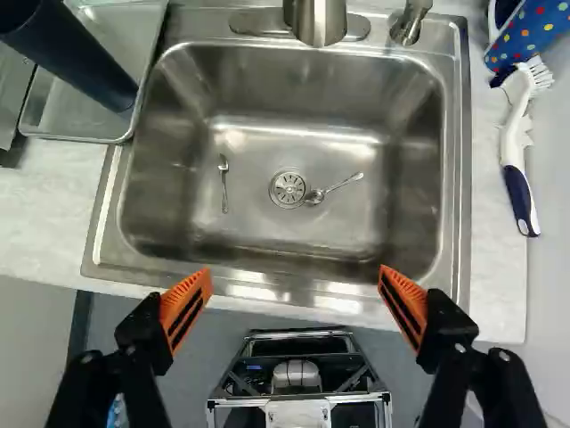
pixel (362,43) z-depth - 38.5cm
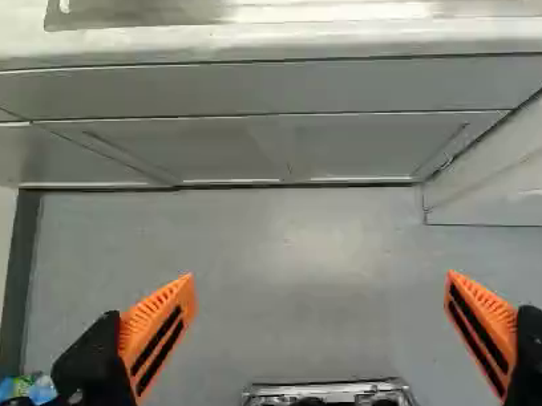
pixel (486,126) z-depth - 58.9cm
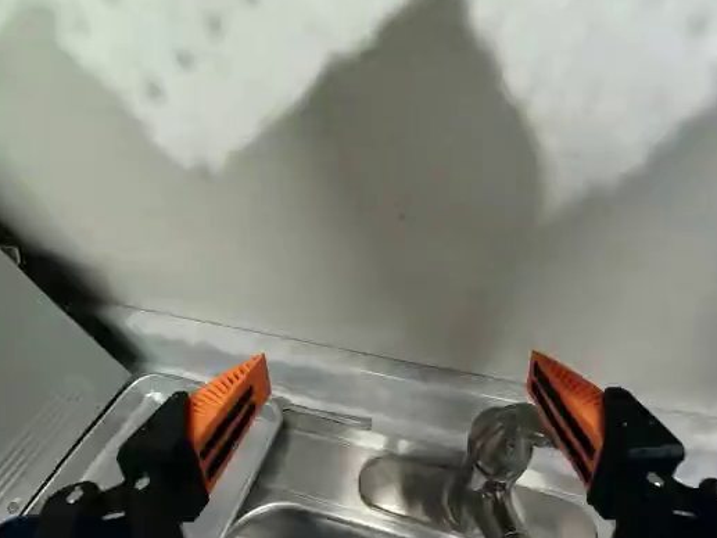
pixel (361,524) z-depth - 36.0cm
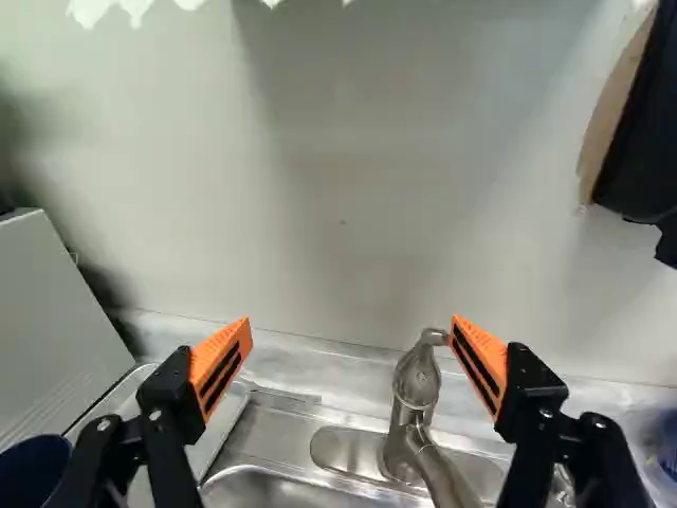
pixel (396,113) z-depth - 24.2cm
